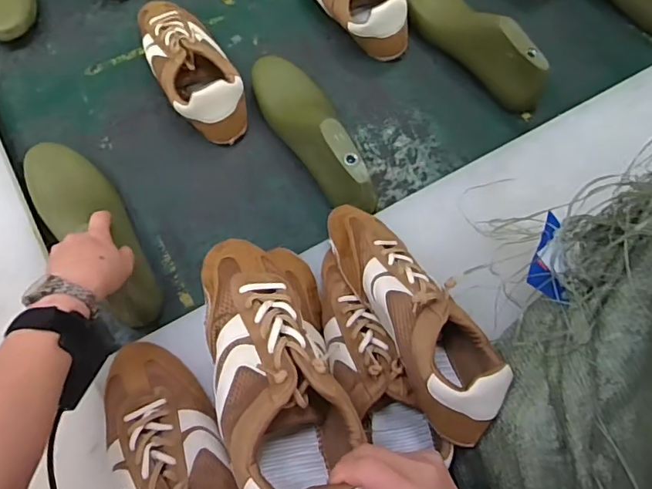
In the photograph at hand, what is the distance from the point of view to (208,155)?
2.311ft

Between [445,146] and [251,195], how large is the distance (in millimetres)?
280

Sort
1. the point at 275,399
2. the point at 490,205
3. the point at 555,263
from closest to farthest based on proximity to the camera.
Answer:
the point at 275,399
the point at 555,263
the point at 490,205

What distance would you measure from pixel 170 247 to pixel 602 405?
503 millimetres

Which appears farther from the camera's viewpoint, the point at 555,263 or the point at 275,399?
the point at 555,263

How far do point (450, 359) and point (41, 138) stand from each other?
612 mm

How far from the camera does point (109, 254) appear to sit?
1.628 feet

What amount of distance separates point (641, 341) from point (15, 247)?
25.79 inches

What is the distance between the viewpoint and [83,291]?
0.445m

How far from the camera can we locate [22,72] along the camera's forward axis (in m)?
0.743

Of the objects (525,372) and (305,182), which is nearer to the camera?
(525,372)

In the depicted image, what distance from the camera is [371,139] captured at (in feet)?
2.335

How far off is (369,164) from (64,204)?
389 millimetres

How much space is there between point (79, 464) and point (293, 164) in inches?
16.90

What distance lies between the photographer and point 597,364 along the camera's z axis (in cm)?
43.8

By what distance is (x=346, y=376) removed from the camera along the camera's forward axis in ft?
1.607

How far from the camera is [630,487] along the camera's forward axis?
382mm

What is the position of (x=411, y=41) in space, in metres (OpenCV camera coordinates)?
(0.131, -0.311, 0.774)

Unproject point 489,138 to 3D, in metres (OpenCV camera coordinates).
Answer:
(0.232, -0.150, 0.717)

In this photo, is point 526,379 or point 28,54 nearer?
point 526,379

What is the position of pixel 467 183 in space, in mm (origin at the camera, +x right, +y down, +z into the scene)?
(182, -78, 647)

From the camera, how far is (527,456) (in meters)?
0.425

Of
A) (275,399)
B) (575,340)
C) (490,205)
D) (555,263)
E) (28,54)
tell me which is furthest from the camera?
(28,54)
